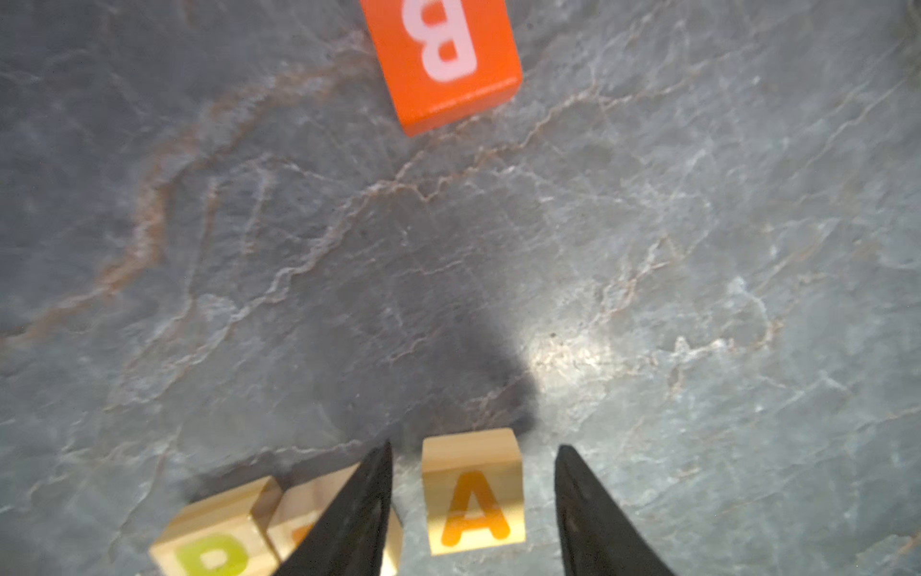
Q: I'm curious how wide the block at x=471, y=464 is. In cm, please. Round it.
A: 3 cm
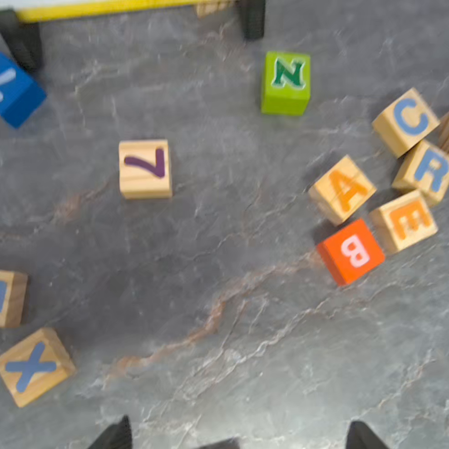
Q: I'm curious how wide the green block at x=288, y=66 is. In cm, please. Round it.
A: 3 cm
